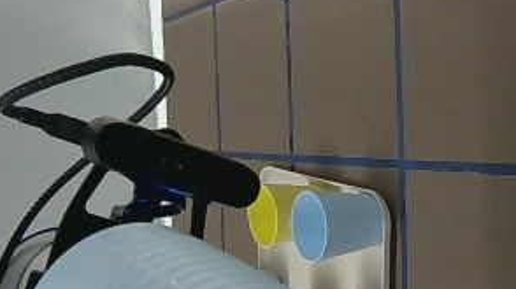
I need the width of the cup at 330,223. Answer in centimetres. Just the number. 6.4
